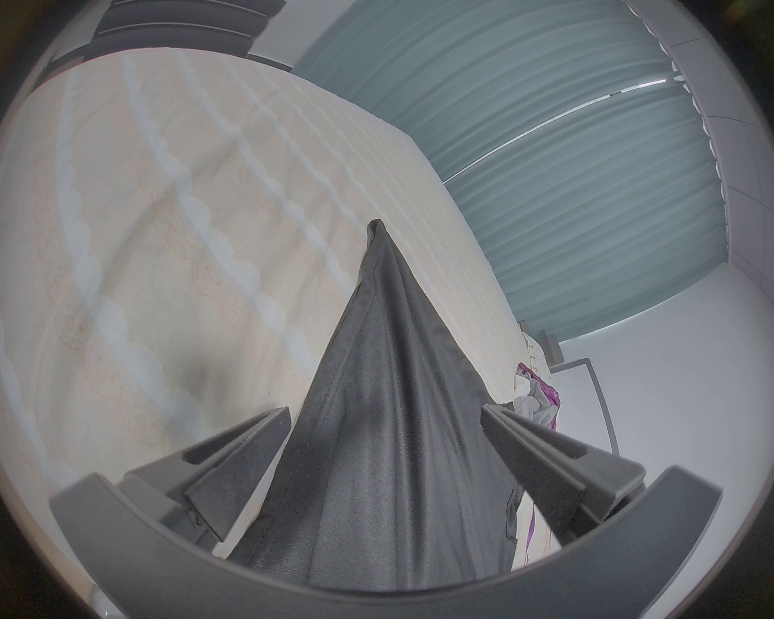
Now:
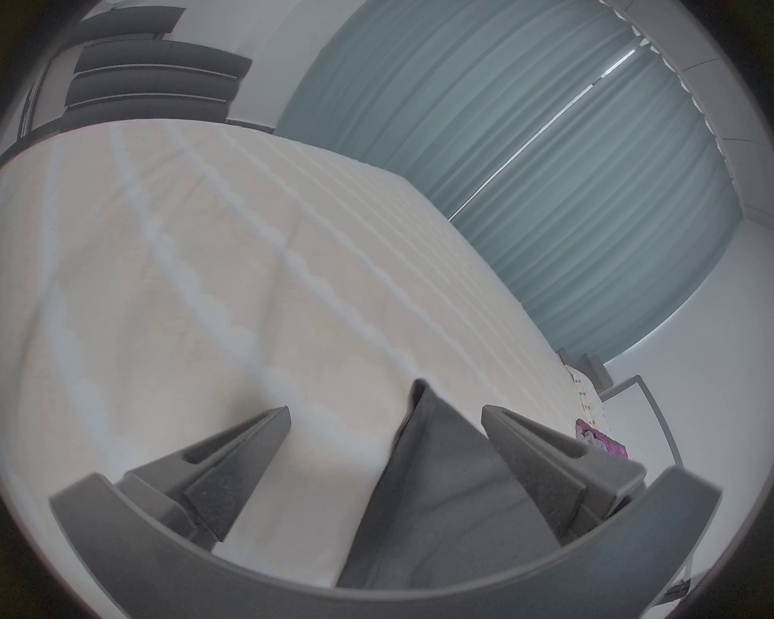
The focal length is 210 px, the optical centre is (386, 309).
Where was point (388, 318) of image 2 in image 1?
[390, 215]
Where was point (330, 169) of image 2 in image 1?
[357, 122]
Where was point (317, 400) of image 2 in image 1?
[360, 225]
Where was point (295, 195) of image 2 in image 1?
[341, 137]
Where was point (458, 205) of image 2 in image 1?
[454, 171]
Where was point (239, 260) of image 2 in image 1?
[325, 162]
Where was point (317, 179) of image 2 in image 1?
[351, 128]
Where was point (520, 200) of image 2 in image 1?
[511, 180]
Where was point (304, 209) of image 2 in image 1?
[348, 147]
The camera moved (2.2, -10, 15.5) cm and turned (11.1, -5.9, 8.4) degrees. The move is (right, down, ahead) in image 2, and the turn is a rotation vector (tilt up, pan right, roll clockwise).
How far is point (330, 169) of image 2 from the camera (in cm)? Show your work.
Match in image 1: (357, 122)
Lens distortion: too large to triangulate
Depth ≈ 36.8 cm
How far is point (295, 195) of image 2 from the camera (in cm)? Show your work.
Match in image 1: (341, 137)
Lens distortion: too large to triangulate
Depth ≈ 22.0 cm
